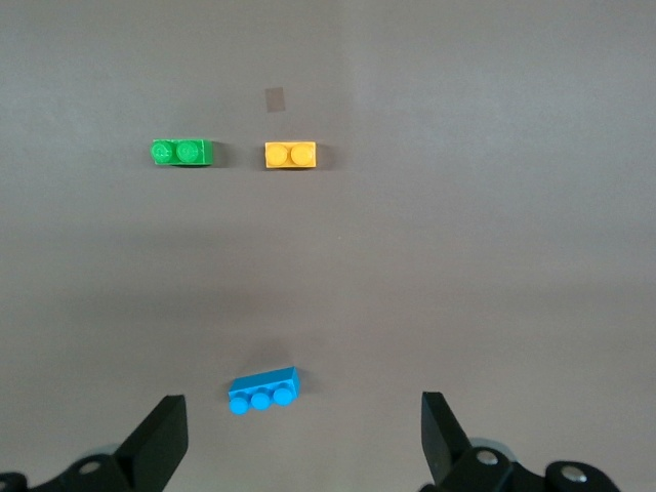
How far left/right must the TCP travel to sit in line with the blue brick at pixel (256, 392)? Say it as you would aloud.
left nine centimetres
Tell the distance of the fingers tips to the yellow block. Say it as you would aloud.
thirty-seven centimetres
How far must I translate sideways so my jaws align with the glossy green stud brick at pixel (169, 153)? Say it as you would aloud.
left nineteen centimetres
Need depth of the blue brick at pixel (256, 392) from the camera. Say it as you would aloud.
fifty-six centimetres
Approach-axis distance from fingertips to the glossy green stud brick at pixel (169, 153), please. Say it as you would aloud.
thirty-three centimetres
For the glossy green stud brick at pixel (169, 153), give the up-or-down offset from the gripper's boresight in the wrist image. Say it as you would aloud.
up fifteen centimetres
